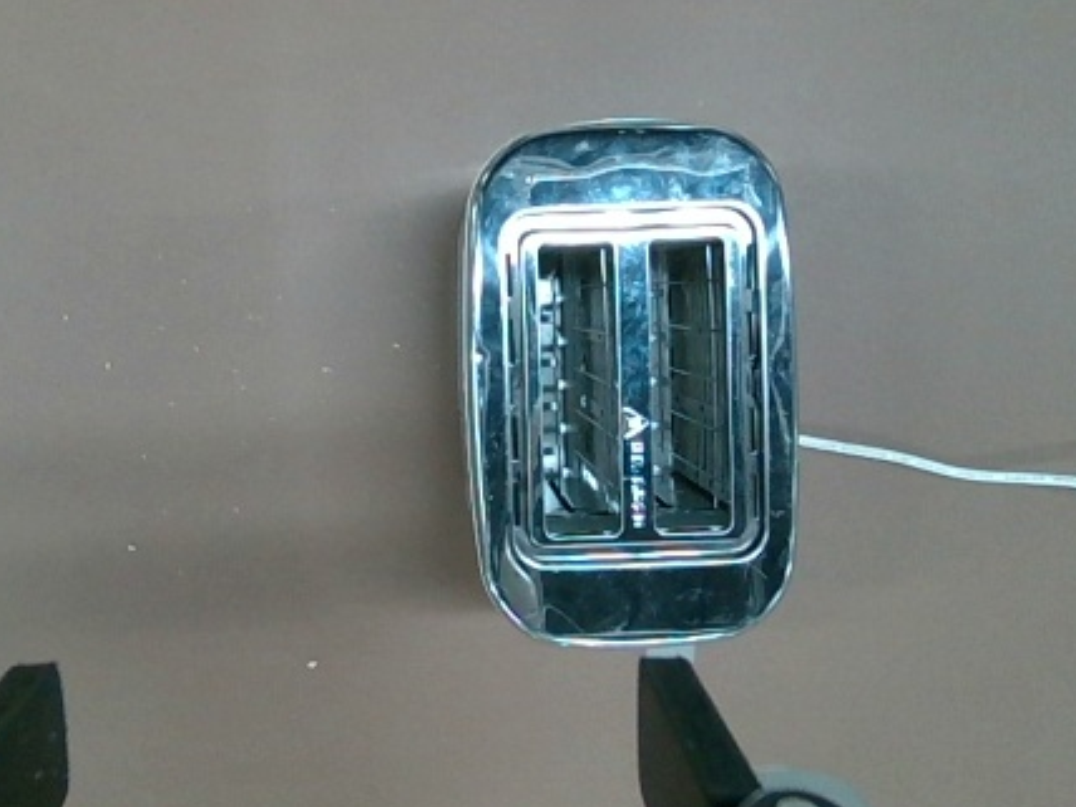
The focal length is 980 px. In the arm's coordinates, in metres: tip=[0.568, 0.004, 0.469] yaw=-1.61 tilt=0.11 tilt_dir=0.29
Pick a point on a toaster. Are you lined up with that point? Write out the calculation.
Toaster: at (632, 383)
Spot straight below the gripper: (420, 408)
Error right in the picture ≈ 0.104 m
Error up in the picture ≈ 0.028 m
Picture right, in the arm's axes = (cos(yaw), sin(yaw)) = (cos(-1.61), sin(-1.61)) = (-0.039, -0.999)
Picture up, in the arm's axes = (-sin(yaw), cos(yaw)) = (0.999, -0.039)
Move = error right × picture right + error up × picture up = 0.104 × (-0.039, -0.999) + 0.028 × (0.999, -0.039) = (0.024, -0.105) m
Target = tip + move = (0.568, 0.004) + (0.024, -0.105) = (0.592, -0.101) m
Length of the move = √(0.024² + (-0.105)²) = 0.108 m
Lined up (within 0.02 m)? 0.108 ≥ 0.02, so no
